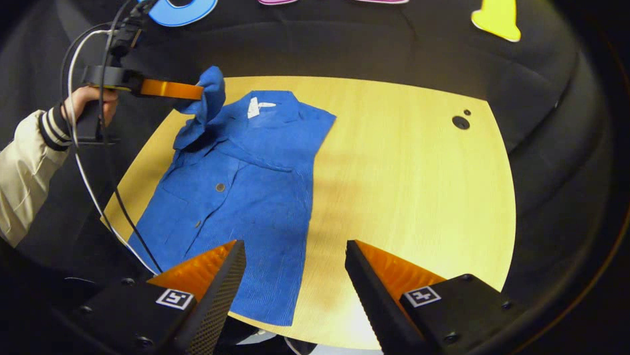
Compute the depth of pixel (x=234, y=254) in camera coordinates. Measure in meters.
0.121 metres
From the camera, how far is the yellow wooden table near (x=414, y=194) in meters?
0.403 metres
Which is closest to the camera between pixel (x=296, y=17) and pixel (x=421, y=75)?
pixel (x=296, y=17)
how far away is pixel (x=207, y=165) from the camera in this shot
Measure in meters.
0.497 metres
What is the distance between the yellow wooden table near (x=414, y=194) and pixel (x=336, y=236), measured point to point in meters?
0.183 metres
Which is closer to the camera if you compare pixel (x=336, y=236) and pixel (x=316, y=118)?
pixel (x=336, y=236)
